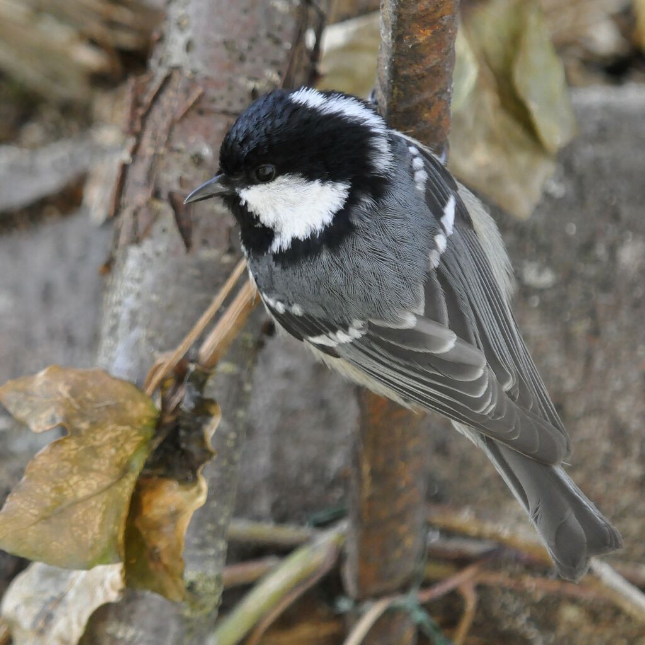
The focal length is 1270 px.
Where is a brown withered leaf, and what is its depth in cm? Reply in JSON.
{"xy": [170, 494], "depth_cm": 20.7}
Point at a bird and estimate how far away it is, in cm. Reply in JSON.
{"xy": [398, 288], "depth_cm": 21.9}
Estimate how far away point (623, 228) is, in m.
0.29
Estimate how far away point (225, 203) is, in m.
0.23
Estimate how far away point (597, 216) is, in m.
0.29
